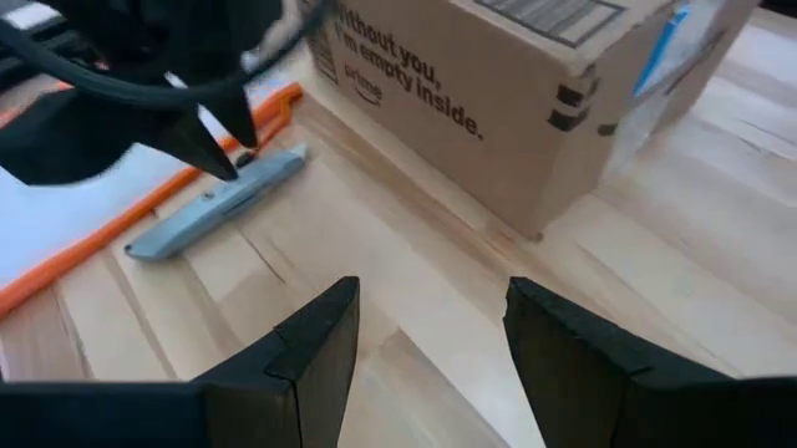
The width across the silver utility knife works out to 0.026 m.
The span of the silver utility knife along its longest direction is 0.160 m.
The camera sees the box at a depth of 0.215 m.
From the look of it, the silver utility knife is 0.323 m from the camera.
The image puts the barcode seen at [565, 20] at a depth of 0.190 m.
